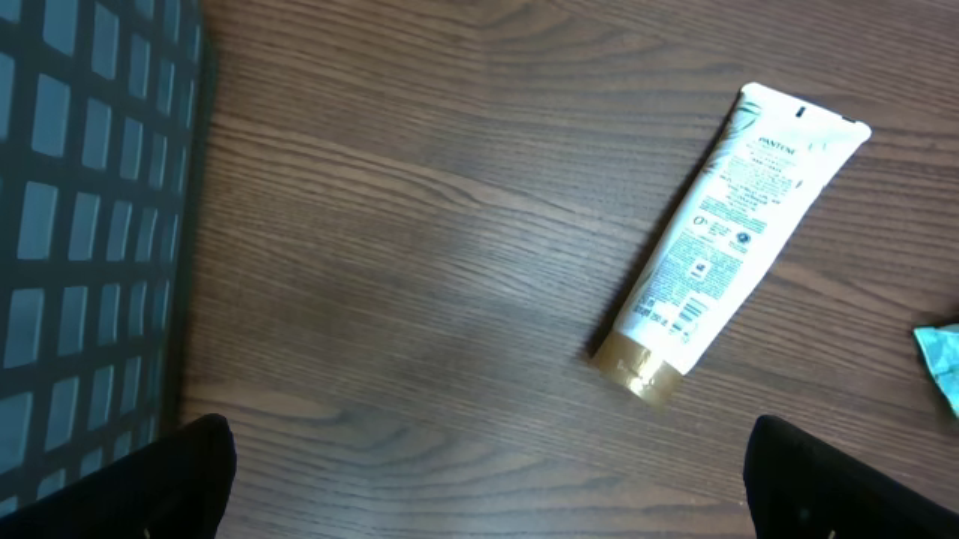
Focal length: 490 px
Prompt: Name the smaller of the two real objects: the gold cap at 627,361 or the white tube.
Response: the gold cap

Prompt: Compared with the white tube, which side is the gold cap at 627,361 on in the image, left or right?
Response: left

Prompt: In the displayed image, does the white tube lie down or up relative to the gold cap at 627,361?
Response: up

